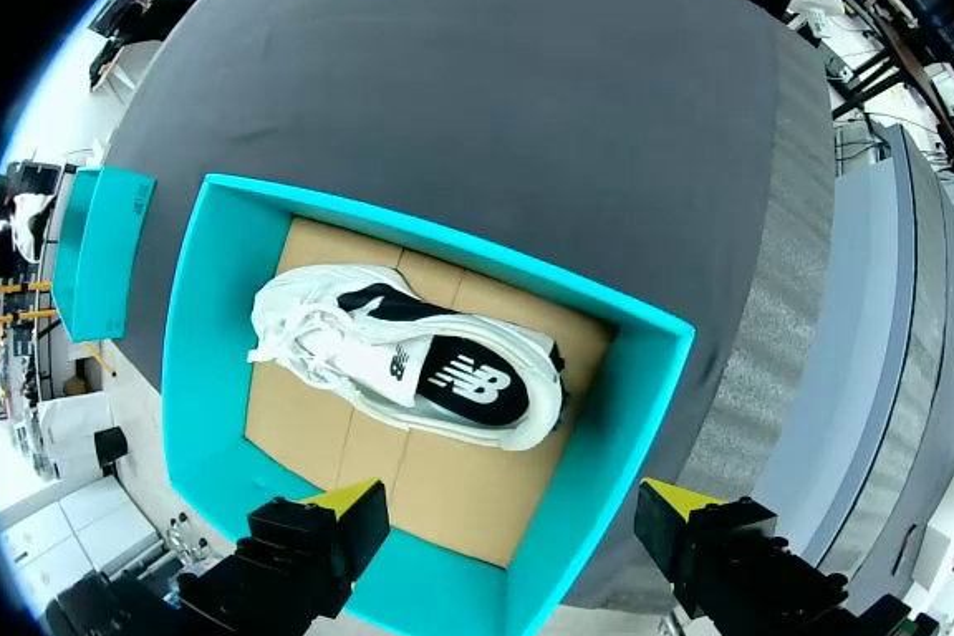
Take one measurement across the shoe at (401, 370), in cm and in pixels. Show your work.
True size ≈ 8.6 cm
Endpoints: (380, 419), (430, 303)
Apparent size = √((430 − 380)² + (419 − 303)²) = 126 px
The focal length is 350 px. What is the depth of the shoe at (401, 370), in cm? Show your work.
Distance = focal length × true size ÷ apparent size = 350 × 8.6 ÷ 126 = 23.9 cm
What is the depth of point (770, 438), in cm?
32.5
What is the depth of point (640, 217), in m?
0.302
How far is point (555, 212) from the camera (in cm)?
30.4
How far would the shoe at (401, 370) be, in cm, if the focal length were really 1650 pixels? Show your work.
Distance = focal length × true size ÷ apparent size = 1650 × 8.6 ÷ 126 = 112.6 cm
